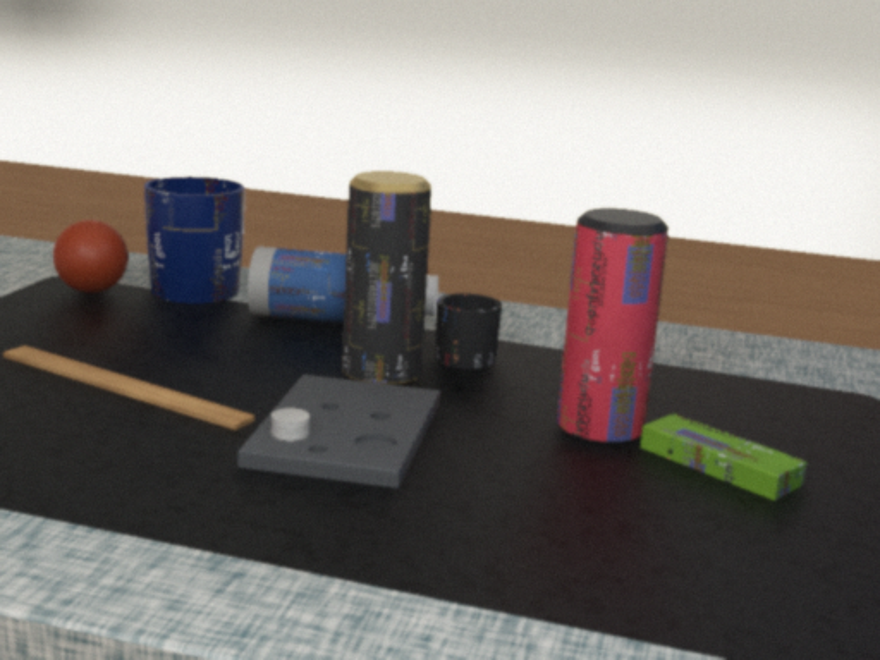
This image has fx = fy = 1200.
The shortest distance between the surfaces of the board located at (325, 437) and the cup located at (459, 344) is 7.1cm.
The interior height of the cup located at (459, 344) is 3.5cm.
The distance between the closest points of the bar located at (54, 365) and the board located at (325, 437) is 1.2cm.
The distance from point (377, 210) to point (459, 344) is 12.6cm.
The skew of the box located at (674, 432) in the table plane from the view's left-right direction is 45 degrees.
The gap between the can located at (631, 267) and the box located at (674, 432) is 0.5cm.
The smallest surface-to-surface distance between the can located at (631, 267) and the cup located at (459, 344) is 9.5cm.
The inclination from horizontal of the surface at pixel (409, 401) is 0 degrees.
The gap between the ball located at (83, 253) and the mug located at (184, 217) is 1.4cm.
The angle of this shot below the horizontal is 18 degrees.
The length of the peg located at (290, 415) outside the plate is 1.1cm.
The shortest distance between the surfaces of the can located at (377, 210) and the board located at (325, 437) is 1.3cm.
